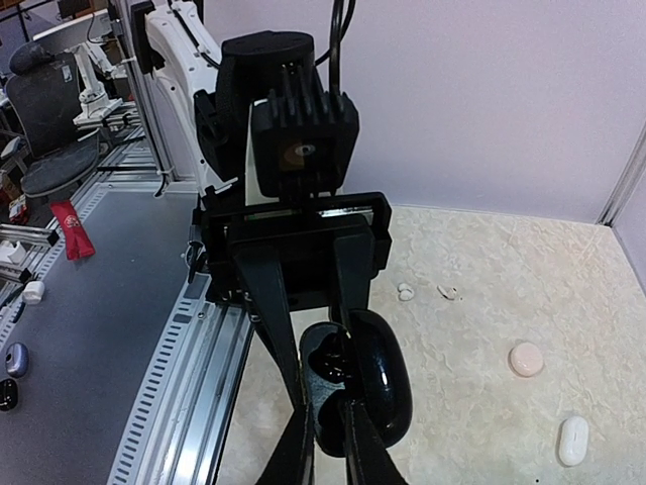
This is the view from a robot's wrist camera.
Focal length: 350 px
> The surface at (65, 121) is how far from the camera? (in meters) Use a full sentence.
The surface at (65, 121) is at a depth of 1.62 m.
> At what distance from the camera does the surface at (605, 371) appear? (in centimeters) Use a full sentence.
Seen from the camera, the surface at (605, 371) lies at a depth of 37 cm.
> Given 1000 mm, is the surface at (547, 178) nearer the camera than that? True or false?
true
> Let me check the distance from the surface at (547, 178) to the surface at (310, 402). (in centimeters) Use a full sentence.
The segment joining the surface at (547, 178) and the surface at (310, 402) has a length of 70 cm.
